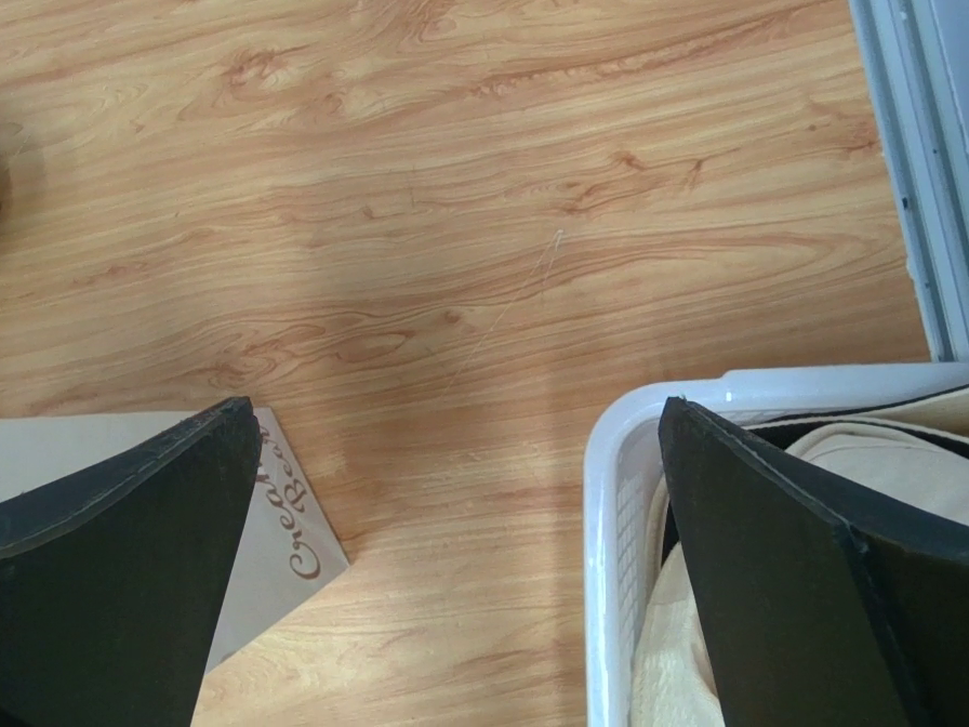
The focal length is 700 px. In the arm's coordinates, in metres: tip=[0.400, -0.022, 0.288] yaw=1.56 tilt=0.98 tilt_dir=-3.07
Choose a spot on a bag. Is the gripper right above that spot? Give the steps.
Bag: at (289, 516)
Where the gripper would land: (520, 405)
Gap right in the picture: about -0.126 m
Gap up in the picture: about -0.061 m
Picture right, in the arm's axes = (cos(yaw), sin(yaw)) = (cos(1.56), sin(1.56)) = (0.011, 1.000)
Picture up, in the arm's axes = (-sin(yaw), cos(yaw)) = (-1.000, 0.011)
Move = gap right * picture right + gap up * picture up = -0.126 * (0.011, 1.000) + (-0.061) * (-1.000, 0.011) = (0.060, -0.127) m
New position = tip + move = (0.400, -0.022) + (0.060, -0.127) = (0.460, -0.149) m
Distance to move = sqrt(0.060^2 + (-0.127)^2) = 0.140 m
Lined up (within 0.02 m)? 0.140 >= 0.02, so no
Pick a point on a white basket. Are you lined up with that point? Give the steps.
White basket: at (622, 436)
Where the gripper would land: (520, 405)
Gap right in the picture: about 0.050 m
Gap up in the picture: about -0.012 m
Picture right, in the arm's axes = (cos(yaw), sin(yaw)) = (cos(1.56), sin(1.56)) = (0.011, 1.000)
Picture up, in the arm's axes = (-sin(yaw), cos(yaw)) = (-1.000, 0.011)
Move = gap right * picture right + gap up * picture up = 0.050 * (0.011, 1.000) + (-0.012) * (-1.000, 0.011) = (0.013, 0.050) m
New position = tip + move = (0.400, -0.022) + (0.013, 0.050) = (0.413, 0.028) m
Distance to move = sqrt(0.013^2 + 0.050^2) = 0.052 m
Lined up (within 0.02 m)? 0.052 >= 0.02, so no
